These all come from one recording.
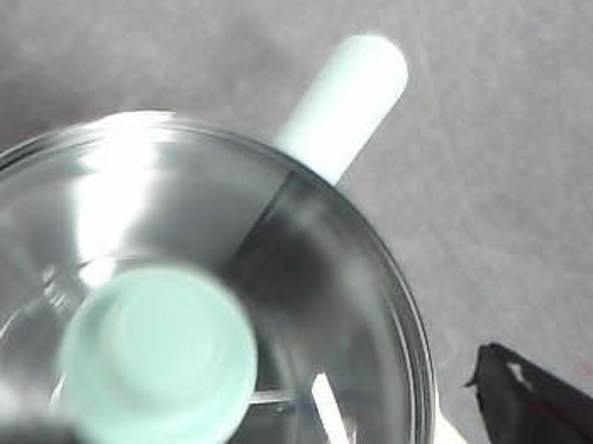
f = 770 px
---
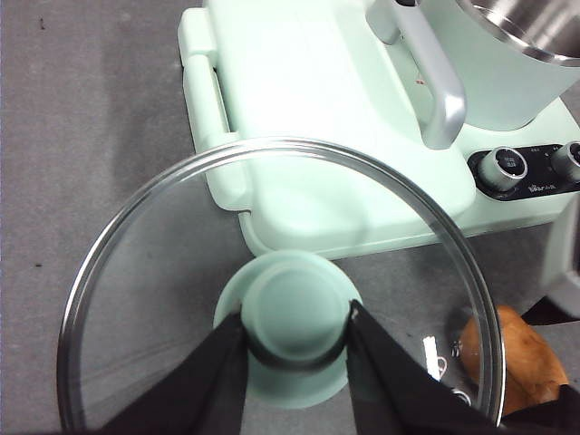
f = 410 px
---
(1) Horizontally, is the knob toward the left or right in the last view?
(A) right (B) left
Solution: (A)
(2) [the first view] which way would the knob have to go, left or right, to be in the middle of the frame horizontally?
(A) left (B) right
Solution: (B)
